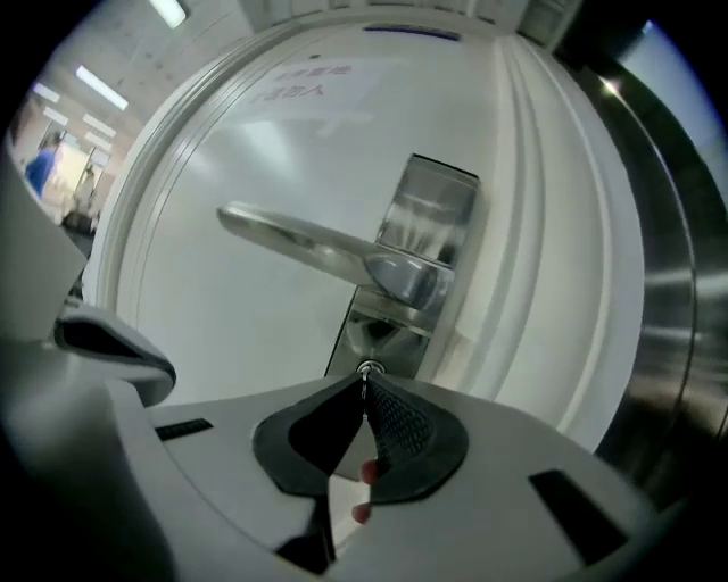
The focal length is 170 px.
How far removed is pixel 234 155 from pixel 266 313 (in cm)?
23.4

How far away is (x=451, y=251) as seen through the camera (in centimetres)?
12.4

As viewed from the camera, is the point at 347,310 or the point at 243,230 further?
the point at 347,310

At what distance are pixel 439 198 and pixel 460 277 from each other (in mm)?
70

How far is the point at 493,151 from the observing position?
0.129 metres

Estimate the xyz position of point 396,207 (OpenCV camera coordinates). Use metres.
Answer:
(0.026, -0.069, 0.135)

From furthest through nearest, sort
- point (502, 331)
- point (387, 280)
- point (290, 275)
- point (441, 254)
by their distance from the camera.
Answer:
point (290, 275) → point (441, 254) → point (502, 331) → point (387, 280)

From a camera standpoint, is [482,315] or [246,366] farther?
[246,366]

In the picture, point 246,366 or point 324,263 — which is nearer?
point 324,263

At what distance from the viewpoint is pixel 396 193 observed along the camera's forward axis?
0.137 meters

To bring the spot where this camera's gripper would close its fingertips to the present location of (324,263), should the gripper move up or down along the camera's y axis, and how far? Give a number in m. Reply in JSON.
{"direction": "up", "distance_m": 0.066}

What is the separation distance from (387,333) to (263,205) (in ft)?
0.581

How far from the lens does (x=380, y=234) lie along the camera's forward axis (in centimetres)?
13.5

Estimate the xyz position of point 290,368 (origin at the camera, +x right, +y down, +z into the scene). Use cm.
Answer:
(-6.7, 7.0, 13.8)

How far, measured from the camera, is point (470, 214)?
4.91 inches

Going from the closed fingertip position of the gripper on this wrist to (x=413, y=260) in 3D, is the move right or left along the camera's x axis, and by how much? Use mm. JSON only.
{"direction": "right", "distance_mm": 27}

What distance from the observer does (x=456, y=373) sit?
10.5cm

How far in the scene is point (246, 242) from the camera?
155 millimetres

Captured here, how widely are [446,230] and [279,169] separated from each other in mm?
186

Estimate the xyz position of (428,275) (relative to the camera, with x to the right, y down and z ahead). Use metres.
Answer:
(0.027, -0.006, 0.073)

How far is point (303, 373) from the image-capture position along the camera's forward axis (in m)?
0.137

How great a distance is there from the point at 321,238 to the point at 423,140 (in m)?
0.168

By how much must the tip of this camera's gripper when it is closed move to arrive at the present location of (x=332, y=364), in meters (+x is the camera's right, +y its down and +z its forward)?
(-0.019, 0.006, 0.023)

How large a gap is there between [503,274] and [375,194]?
12.0cm

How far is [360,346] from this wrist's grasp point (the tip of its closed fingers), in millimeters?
23

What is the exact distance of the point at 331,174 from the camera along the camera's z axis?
5.86 inches

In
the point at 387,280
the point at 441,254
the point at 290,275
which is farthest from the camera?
the point at 290,275
